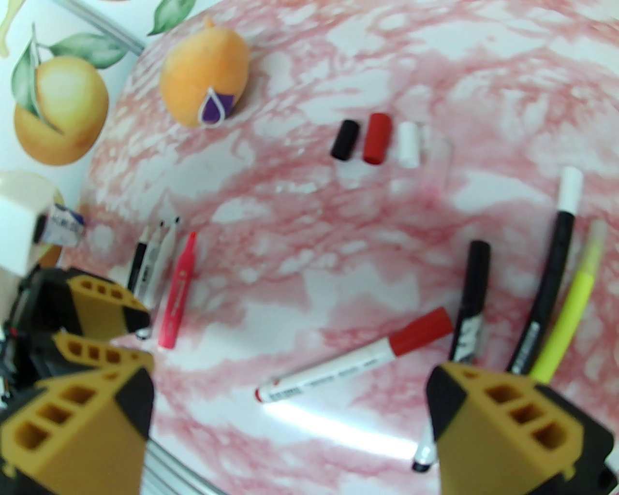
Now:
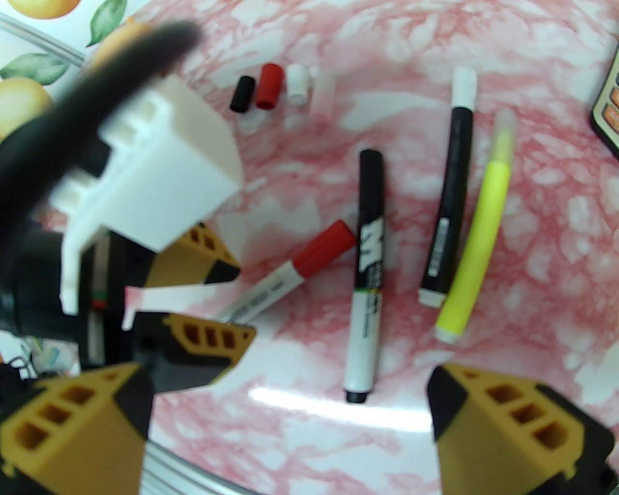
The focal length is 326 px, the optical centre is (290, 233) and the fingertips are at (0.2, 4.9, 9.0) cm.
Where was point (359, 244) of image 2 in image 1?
[457, 335]
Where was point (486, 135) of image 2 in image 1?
[580, 239]
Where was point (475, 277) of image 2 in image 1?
[547, 377]
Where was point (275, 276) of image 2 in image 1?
[368, 351]
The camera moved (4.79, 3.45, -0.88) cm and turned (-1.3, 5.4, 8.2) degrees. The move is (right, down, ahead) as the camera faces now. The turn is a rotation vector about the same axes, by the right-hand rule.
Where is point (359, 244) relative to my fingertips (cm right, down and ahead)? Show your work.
Match in image 1: (457, 335)
Lens distortion: too large to triangulate
Depth by eye: about 17.3 cm
Right of the camera = (x - centre x) * depth / focal length = (359 - 290) * 17.3 / 326 = 3.7 cm
Down from the camera = (y - centre y) * depth / focal length = (244 - 233) * 17.3 / 326 = 0.6 cm
From the fingertips = (right, down, depth) - fingertips = (3.7, 0.6, 17.3) - (0.2, 4.9, 9.0) = (3.5, -4.3, 8.3) cm
Would closing now pinch that exact spot? no
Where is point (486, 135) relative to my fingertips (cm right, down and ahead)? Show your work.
Match in image 1: (580, 239)
Lens distortion: too large to triangulate
Depth by eye: about 15.8 cm
Right of the camera: about 11.6 cm
Down from the camera: about -5.8 cm
From the fingertips = (right, down, depth) - fingertips = (11.6, -5.8, 15.8) - (0.2, 4.9, 9.0) = (11.4, -10.7, 6.8) cm
Would closing now pinch that exact spot? no
